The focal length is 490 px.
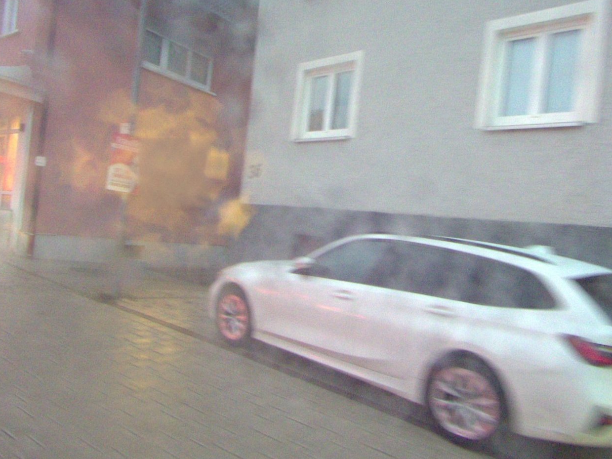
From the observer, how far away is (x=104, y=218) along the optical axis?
1262 centimetres

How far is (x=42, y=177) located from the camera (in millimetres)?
11415

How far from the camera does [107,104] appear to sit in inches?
491

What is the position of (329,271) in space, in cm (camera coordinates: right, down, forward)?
(22, 38, 451)

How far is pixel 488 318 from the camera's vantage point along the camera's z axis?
3.40 m

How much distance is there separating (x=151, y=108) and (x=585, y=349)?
12.5m

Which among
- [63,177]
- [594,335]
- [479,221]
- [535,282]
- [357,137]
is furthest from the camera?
[63,177]

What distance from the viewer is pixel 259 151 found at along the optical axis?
29.1 ft

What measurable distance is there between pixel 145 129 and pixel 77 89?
72.6 inches

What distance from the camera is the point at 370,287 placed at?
4.16 meters

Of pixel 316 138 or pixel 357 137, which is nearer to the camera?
pixel 357 137

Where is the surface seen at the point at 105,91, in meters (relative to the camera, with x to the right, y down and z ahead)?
(-4.84, -3.23, 12.38)

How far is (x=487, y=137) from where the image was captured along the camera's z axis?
19.1 ft

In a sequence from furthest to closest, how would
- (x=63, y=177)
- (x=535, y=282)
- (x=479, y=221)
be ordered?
(x=63, y=177) > (x=479, y=221) > (x=535, y=282)

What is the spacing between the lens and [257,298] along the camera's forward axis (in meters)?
5.15

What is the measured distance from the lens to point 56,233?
38.6 feet

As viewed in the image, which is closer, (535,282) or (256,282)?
(535,282)

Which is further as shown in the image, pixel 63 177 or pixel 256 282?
pixel 63 177

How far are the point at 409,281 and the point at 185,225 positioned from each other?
1139 centimetres

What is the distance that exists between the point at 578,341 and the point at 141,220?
12.1 meters

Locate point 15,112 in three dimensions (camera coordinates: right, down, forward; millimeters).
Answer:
(-6408, -2484, 11473)

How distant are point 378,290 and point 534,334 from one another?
1.33m

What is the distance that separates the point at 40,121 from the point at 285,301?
29.8ft
